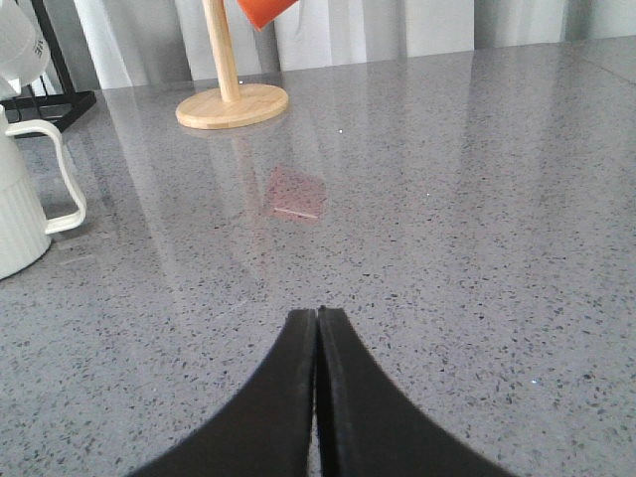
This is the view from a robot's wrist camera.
Operator: Where along the depth axis is point (254, 33), counting from the camera, in inches? Use a full sentence.
Robot: Point (254, 33) has a depth from the camera of 28.7 in.
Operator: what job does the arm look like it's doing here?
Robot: It looks like it's handling mugs around a mug stand, maybe to hang one up.
Operator: i need the depth for the wooden mug tree at (232, 99)
(Unit: inches) Use a full sentence.
Robot: The range from the camera to the wooden mug tree at (232, 99) is 22.9 in.
Operator: Quick one: depth of point (304, 402), in inches? Use a full sentence.
Robot: The camera sees point (304, 402) at a depth of 3.0 in.
Operator: Do you think point (239, 408) or point (390, 372) is closer to the camera? Use a full sentence.
Robot: The nearer to the camera, of point (239, 408) and point (390, 372), is point (239, 408).
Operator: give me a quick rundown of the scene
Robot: A speckled grey countertop fills most of the view, with the dark gripper tip coming in from the bottom. A white cup with a handle is cut off at the left edge, and a stand with a round base and an orange-red item beside its post is at the back. Pale panelling runs along the far side.
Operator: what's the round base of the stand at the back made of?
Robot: It looks like light-coloured wood.
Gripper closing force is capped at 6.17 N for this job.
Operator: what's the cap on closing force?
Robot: 6.17 N
